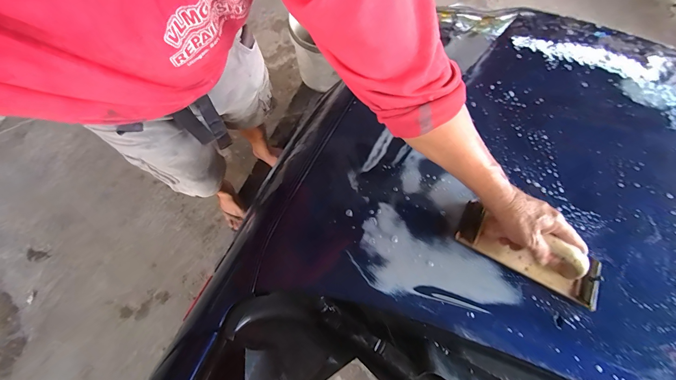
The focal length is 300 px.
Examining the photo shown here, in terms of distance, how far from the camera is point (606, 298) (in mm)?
502

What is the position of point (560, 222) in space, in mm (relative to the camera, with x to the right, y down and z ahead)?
(322, 48, 437)

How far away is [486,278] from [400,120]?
318mm

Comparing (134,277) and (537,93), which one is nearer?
(537,93)

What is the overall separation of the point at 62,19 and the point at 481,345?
59.8 cm

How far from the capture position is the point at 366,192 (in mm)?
553

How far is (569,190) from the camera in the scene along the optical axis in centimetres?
58.5

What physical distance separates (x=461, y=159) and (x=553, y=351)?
1.120 ft

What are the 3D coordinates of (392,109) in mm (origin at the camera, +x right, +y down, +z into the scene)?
(64, -94, 350)

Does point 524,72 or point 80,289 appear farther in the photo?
point 80,289

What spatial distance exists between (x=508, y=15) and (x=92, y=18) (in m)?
1.14

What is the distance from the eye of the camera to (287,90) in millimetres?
2265

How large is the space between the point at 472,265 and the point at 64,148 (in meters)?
2.65

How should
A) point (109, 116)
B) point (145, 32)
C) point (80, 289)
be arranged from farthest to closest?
point (80, 289) > point (109, 116) > point (145, 32)

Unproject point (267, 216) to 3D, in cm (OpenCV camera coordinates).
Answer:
(-14.6, 5.6, 62.6)

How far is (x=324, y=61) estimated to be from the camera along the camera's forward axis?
4.168 ft

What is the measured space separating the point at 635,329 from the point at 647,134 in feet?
1.49

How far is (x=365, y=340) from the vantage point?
451mm

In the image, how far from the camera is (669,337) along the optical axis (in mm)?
490

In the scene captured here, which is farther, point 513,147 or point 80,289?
point 80,289

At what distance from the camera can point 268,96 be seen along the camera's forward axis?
2.680ft

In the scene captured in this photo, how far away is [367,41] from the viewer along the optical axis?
26.9 centimetres

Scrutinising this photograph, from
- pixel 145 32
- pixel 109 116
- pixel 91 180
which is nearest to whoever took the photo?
pixel 145 32
